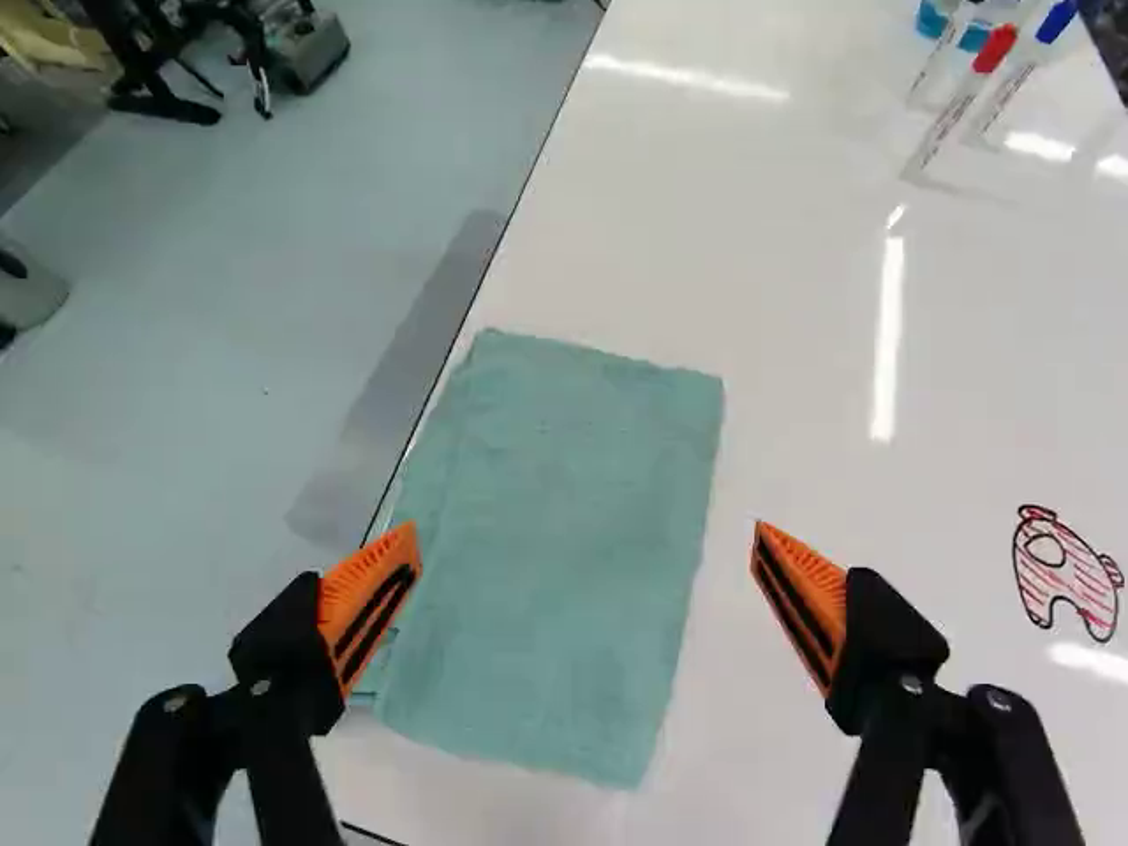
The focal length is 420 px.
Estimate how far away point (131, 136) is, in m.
1.66
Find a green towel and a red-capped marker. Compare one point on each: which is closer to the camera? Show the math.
Green towel: at (564, 547), depth ≈ 24.5 cm
Red-capped marker: at (966, 97), depth ≈ 31.6 cm
Comparison: 24.5 < 31.6
Closer to the camera: green towel
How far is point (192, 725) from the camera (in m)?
0.10
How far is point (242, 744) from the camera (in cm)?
9.2
